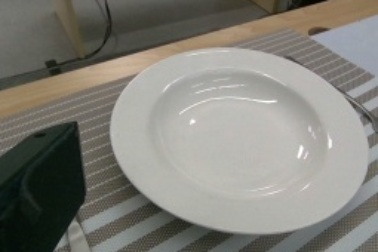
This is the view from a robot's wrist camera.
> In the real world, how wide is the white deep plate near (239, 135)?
The physical width of the white deep plate near (239, 135) comes out to 0.206 m.
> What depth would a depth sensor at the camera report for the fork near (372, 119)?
The camera is separated from the fork near (372, 119) by 0.332 m.
